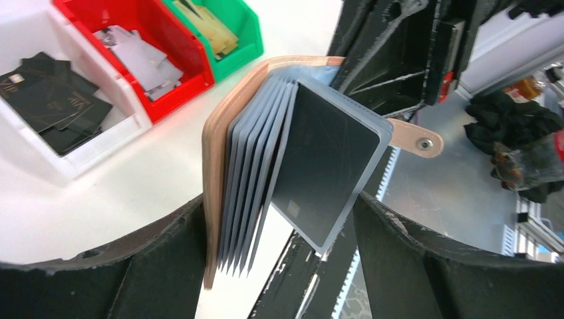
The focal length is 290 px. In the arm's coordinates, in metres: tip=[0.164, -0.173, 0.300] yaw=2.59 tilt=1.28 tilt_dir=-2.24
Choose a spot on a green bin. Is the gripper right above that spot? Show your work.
Green bin: at (243, 24)
Where the gripper would land: (282, 196)
Gap right in the picture: about 0.020 m, after correcting for the viewing angle (in raw pixels, the point is left of the landing spot)
Gap up in the picture: about 0.363 m
Picture right, in the arm's axes = (cos(yaw), sin(yaw)) = (cos(2.59), sin(2.59)) = (-0.852, 0.524)
Picture up, in the arm's axes = (-sin(yaw), cos(yaw)) = (-0.524, -0.852)
Move = gap right * picture right + gap up * picture up = 0.020 * (-0.852, 0.524) + 0.363 * (-0.524, -0.852) = (-0.207, -0.299) m
Goal = tip + move = (0.164, -0.173) + (-0.207, -0.299) = (-0.043, -0.472) m
Distance to move = sqrt((-0.207)^2 + (-0.299)^2) = 0.364 m
Lined up (within 0.02 m)? 0.364 >= 0.02, so no
